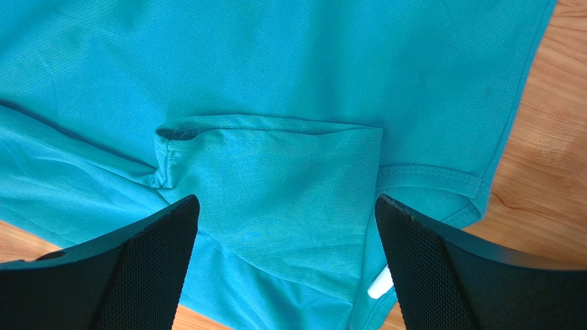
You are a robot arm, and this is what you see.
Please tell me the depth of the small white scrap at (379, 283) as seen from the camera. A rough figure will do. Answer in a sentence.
The small white scrap at (379, 283) appears at a camera distance of 22cm.
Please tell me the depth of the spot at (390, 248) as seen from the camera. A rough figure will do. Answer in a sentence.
The spot at (390, 248) appears at a camera distance of 13cm.
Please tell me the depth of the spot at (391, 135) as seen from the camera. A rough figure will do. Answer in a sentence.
The spot at (391, 135) appears at a camera distance of 19cm.
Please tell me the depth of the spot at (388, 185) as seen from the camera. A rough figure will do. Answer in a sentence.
The spot at (388, 185) appears at a camera distance of 20cm.
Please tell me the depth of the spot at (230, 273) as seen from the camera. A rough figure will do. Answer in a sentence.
The spot at (230, 273) appears at a camera distance of 24cm.
